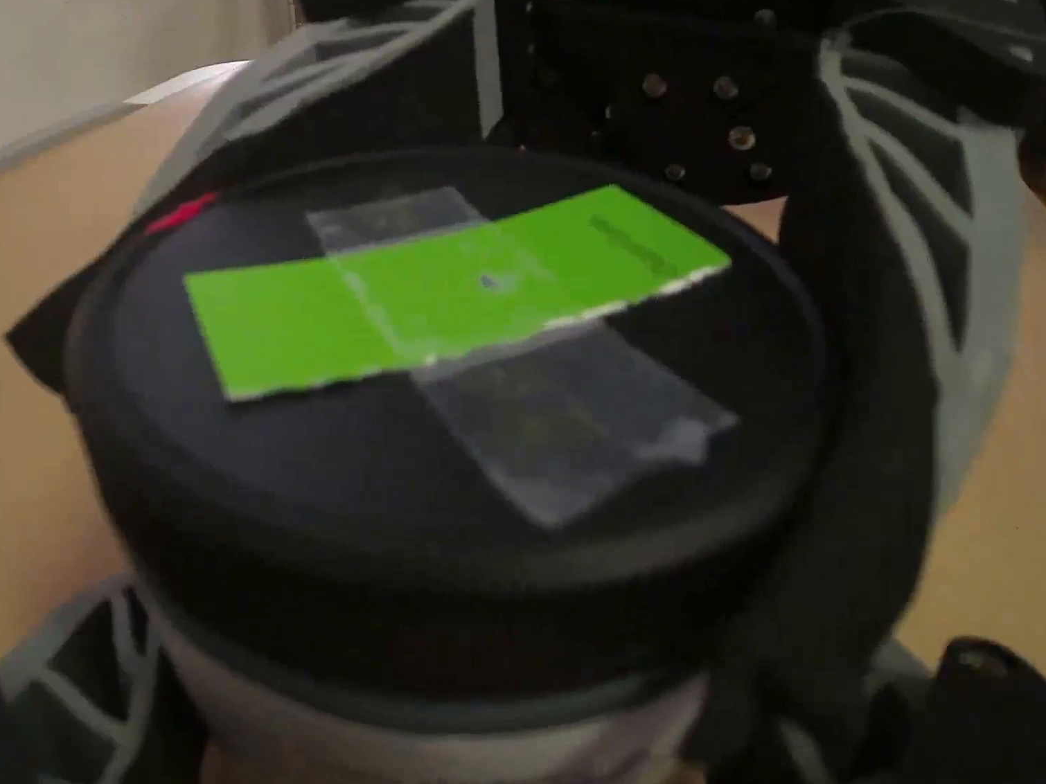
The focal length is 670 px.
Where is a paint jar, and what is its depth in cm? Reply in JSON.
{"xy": [448, 576], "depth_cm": 4.5}
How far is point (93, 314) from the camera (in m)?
0.065
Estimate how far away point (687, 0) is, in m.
0.114
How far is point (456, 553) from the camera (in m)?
0.045
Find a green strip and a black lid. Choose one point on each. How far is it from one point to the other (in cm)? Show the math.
Green strip: pixel (343, 343), depth ≈ 6.3 cm
Black lid: pixel (325, 528), depth ≈ 4.6 cm
Difference in the image plane ≈ 1.4 cm
Depth difference = 6.3 - 4.6 = 1.7 cm
Distance = √(difference in the image plane² + depth difference²) = √(1.4² + 1.7²) = 2.2 cm
